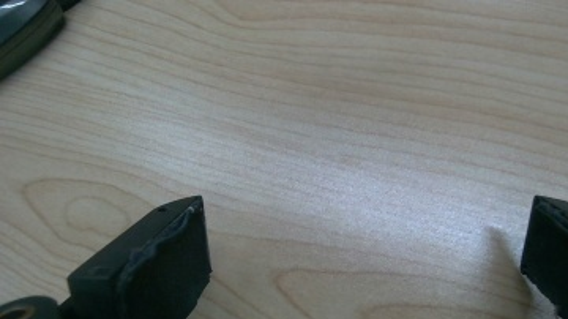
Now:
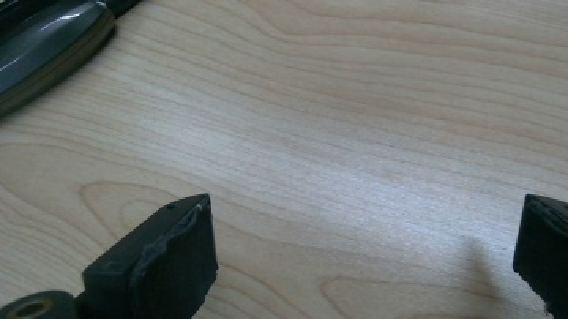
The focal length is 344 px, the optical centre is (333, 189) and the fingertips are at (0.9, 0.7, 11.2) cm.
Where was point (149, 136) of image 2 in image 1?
[97, 130]
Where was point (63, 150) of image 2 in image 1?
[5, 148]
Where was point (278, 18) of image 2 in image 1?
[234, 4]
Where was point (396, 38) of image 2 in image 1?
[358, 20]
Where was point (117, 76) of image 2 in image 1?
[65, 69]
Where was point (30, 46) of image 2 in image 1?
out of view
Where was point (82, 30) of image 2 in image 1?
[25, 21]
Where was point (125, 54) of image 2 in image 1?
[75, 47]
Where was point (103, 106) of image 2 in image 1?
[49, 101]
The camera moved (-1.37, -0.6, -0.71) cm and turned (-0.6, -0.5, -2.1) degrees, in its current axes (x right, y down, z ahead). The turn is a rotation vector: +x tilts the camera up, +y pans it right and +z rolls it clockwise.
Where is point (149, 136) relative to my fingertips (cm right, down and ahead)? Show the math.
Same point in image 1: (97, 130)
Lens distortion: small
With the camera's turn undone = (97, 130) rotated by (0.6, 0.5, 2.1) degrees = (103, 118)
Disparity in x = 103 - 149 = -46 px
Pixels from centre = 103 - 333 = -230 px
Depth = (focal length * move right - pixels from centre * move ahead) / disparity = (344 * (-1.37) - (-230) * (-0.71)) / (-46) = (-471.28 - 163.3) / (-46) = -634.58 / (-46) = 13.8 cm
Right of the camera = (x - centre x) * depth / focal length = (149 - 333) * 13.8 / 344 = -7.4 cm
Down from the camera = (y - centre y) * depth / focal length = (136 - 189) * 13.8 / 344 = -2.1 cm
Offset = (right, down, depth) - fingertips = (-7.4, -2.1, 13.8) - (0.9, 0.7, 11.2) = (-8.3, -2.8, 2.6) cm
Would the fingertips close on that exact spot? no
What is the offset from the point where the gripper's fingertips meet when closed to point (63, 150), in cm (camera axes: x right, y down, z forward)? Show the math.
Same point in image 1: (5, 148)
Lens distortion: small
With the camera's turn undone = (5, 148) rotated by (0.6, 0.5, 2.1) degrees = (12, 133)
Disparity in x = 12 - 63 = -51 px
Pixels from centre = 12 - 333 = -321 px
Depth = (focal length * move right - pixels from centre * move ahead) / disparity = (344 * (-1.37) - (-321) * (-0.71)) / (-51) = (-471.28 - 227.91) / (-51) = -699.19 / (-51) = 13.7 cm
Right of the camera ≈ -10.9 cm
Down from the camera ≈ -1.5 cm
Offset = (right, down, depth) - fingertips = (-10.9, -1.5, 13.7) - (0.9, 0.7, 11.2) = (-11.8, -2.2, 2.5) cm
Would the fingertips close on that exact spot? no
